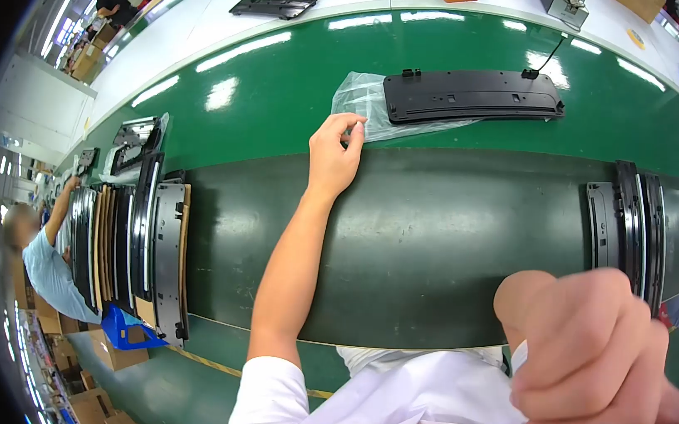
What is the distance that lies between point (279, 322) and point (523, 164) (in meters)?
0.47

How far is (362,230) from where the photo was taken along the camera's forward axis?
0.41 meters

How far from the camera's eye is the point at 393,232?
39.5cm

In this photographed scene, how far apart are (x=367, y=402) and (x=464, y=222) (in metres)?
0.30

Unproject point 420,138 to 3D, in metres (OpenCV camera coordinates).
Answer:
(0.138, -0.129, 0.414)

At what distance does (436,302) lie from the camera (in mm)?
361

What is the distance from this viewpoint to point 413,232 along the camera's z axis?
38.6 cm

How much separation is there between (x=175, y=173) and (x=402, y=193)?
512mm

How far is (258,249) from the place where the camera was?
0.46m

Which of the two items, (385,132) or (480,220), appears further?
(385,132)

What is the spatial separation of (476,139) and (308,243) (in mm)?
332

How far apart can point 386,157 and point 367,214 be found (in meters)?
0.10

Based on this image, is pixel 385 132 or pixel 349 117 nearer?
pixel 349 117

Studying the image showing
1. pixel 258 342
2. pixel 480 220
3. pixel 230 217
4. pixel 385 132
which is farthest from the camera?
pixel 230 217

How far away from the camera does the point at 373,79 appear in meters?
0.45

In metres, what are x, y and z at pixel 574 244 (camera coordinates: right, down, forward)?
(0.408, 0.053, 0.302)

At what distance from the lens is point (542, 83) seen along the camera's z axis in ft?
1.12

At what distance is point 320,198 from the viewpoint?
0.37 m

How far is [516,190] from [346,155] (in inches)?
11.15

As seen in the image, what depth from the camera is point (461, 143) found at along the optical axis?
395mm

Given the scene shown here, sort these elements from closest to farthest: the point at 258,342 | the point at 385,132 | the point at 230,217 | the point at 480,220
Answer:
1. the point at 258,342
2. the point at 480,220
3. the point at 385,132
4. the point at 230,217

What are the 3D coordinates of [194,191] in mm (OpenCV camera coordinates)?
(-326, -47, 505)
